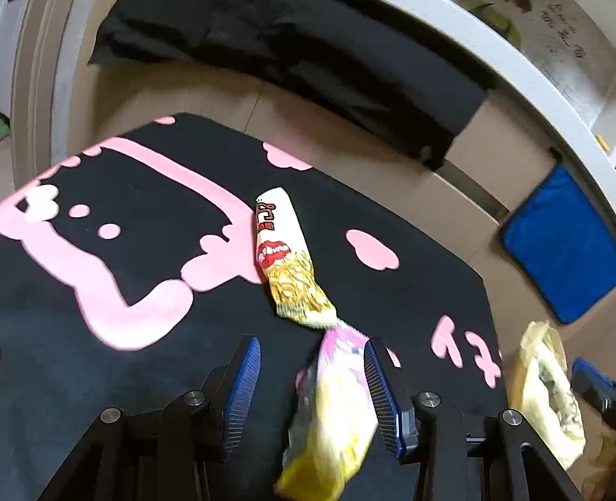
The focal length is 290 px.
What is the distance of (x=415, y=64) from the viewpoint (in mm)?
304

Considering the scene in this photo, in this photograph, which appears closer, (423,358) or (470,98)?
(423,358)

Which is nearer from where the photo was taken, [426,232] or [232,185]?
[232,185]

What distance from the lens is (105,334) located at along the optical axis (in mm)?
149

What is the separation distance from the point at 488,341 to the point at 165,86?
65.4cm

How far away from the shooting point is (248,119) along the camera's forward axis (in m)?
0.426

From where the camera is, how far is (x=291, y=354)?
0.202m

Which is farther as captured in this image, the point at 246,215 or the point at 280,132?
the point at 280,132

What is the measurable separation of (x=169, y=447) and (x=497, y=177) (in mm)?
491

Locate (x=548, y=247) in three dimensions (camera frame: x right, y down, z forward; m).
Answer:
(0.435, -0.012, 0.393)

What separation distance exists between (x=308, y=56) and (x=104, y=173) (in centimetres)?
29.0

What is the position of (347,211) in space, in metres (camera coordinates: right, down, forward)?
(0.052, -0.053, 0.386)

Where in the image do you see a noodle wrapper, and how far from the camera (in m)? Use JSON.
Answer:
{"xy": [291, 259], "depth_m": 0.231}

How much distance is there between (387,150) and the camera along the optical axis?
0.405 metres

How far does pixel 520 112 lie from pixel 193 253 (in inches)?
18.64

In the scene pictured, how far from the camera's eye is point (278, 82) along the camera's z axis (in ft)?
1.232

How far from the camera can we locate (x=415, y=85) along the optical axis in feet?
1.019

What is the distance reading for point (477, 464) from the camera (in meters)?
0.181
